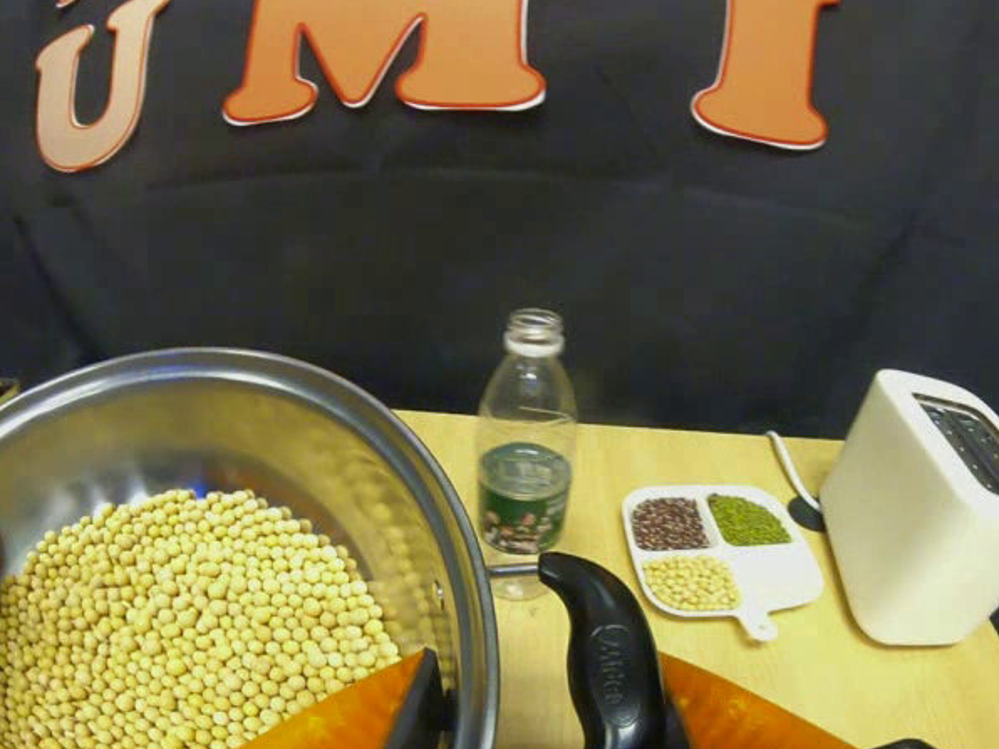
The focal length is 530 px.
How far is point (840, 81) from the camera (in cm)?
39.8
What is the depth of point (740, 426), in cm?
68.5
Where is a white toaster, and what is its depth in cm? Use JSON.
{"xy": [944, 503], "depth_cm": 26.1}
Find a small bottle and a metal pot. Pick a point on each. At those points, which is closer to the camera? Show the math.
Small bottle: pixel (527, 406), depth ~ 29.1 cm
Metal pot: pixel (168, 419), depth ~ 20.5 cm
Compare the depths: 20.5 < 29.1
Answer: metal pot
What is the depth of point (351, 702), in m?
0.105
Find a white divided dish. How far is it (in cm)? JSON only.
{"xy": [771, 565], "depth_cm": 38.2}
